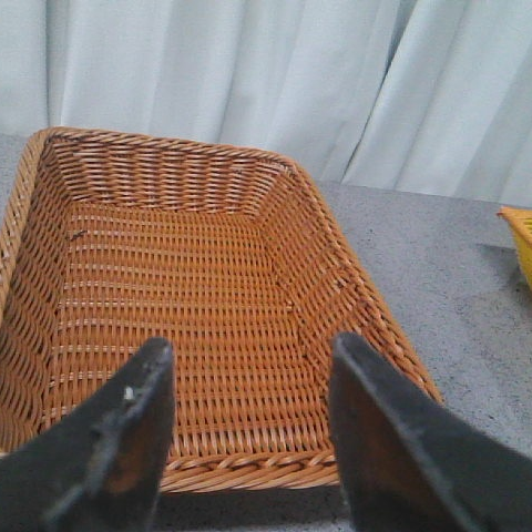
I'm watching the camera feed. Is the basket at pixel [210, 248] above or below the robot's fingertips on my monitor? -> above
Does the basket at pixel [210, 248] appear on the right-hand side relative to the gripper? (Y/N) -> N
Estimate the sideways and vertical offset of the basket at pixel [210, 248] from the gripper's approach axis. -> 30 mm left, 95 mm down
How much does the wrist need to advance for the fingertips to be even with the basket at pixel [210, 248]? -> 338 mm
